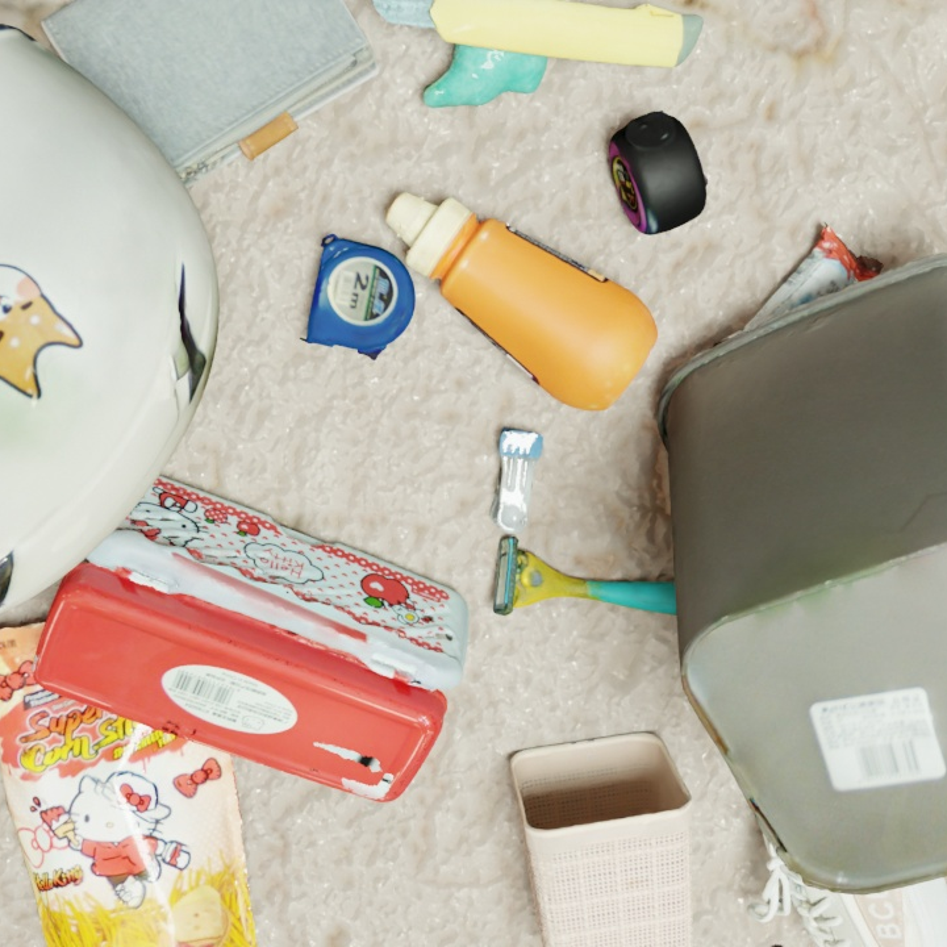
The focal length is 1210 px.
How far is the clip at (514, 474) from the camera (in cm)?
65.4
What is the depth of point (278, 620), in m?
0.58
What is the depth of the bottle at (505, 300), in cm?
61.3
